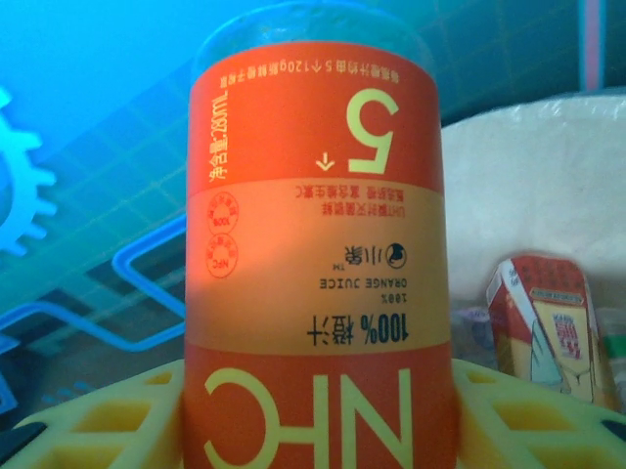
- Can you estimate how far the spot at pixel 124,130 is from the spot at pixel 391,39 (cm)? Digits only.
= 28.2
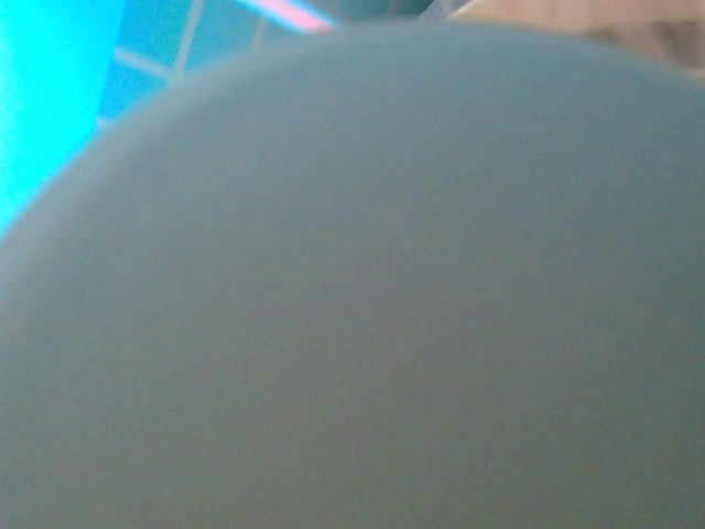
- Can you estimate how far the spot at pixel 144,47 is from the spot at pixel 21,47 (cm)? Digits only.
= 5.5
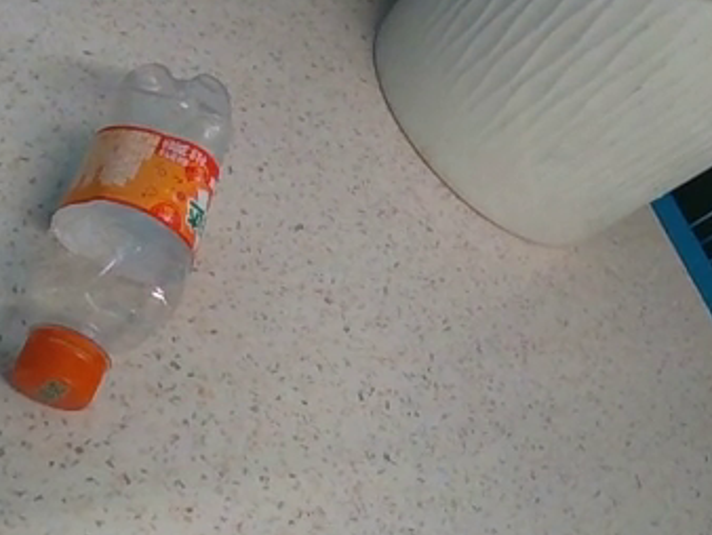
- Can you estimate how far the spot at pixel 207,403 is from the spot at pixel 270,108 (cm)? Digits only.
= 19.9
